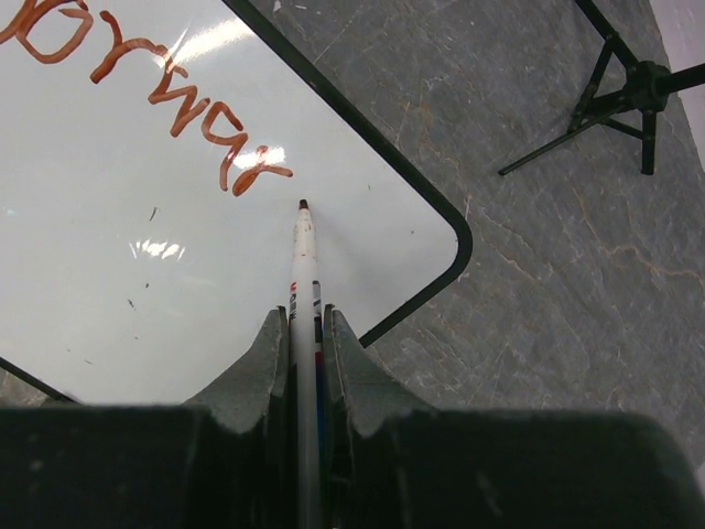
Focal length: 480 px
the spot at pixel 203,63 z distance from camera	152 mm
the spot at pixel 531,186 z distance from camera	421 mm
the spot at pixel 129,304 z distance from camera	207 mm
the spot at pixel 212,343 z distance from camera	220 mm
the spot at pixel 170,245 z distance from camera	191 mm
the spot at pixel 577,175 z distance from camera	446 mm
